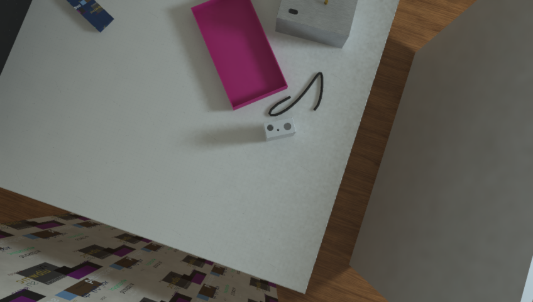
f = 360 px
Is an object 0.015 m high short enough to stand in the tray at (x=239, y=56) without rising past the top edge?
yep
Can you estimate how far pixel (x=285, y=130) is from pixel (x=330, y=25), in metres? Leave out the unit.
0.267
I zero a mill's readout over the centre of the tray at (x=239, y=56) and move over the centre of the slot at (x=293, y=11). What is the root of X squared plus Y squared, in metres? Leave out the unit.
0.144
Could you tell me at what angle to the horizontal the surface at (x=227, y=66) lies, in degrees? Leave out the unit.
0
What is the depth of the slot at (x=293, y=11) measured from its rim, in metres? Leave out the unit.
0.023
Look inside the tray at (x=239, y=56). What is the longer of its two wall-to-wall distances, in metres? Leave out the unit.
0.269
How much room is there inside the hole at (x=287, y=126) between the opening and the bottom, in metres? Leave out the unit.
0.009
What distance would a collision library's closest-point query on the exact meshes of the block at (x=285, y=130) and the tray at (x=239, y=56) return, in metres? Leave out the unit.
0.069
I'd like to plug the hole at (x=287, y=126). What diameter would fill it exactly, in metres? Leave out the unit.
0.017
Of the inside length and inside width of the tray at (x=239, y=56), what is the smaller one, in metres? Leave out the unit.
0.140
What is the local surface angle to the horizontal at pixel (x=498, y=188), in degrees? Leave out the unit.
90
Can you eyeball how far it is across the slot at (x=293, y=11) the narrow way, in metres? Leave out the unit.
0.012
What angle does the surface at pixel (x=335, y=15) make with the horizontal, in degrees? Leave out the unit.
0
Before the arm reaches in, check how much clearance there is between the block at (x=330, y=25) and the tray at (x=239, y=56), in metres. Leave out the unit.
0.030
